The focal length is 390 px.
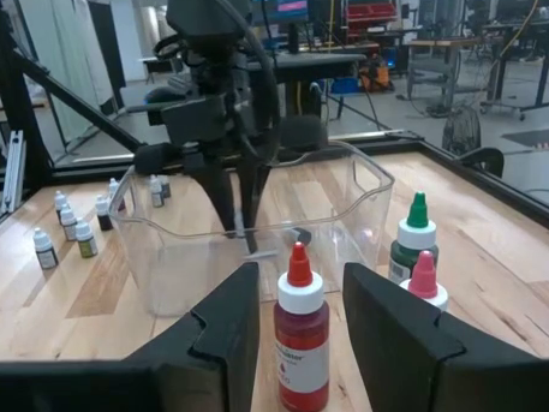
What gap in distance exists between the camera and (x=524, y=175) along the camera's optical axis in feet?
8.30

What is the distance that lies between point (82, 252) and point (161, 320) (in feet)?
0.58

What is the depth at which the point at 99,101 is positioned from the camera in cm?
412.3

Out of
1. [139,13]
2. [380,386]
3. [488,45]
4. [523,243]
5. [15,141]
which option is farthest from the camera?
[139,13]

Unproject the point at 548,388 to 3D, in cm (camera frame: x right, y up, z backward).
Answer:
(2.7, -1.8, -3.9)

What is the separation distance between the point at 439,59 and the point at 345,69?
2.33 metres

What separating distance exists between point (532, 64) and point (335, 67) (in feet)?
8.73

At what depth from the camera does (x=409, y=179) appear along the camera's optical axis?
63.8 cm

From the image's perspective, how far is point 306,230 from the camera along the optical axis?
34.2 cm

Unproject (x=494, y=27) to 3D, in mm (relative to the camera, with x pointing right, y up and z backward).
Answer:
(1703, 1389, -3054)

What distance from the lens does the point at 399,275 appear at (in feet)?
1.01

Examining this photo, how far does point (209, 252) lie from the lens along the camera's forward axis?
0.33m

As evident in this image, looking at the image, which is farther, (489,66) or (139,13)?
(139,13)

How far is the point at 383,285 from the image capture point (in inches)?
3.51

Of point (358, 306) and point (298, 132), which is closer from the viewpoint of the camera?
point (358, 306)

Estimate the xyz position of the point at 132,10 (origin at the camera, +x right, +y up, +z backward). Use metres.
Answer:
(-1.337, 1.842, -3.619)

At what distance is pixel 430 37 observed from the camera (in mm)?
3237

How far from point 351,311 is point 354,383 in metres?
0.22

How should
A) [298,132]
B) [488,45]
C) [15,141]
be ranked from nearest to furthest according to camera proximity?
[298,132] → [15,141] → [488,45]

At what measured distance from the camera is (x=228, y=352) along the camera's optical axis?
6.3 centimetres

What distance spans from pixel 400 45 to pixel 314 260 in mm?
3432

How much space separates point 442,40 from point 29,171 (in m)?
3.36

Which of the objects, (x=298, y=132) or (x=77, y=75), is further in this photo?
(x=77, y=75)
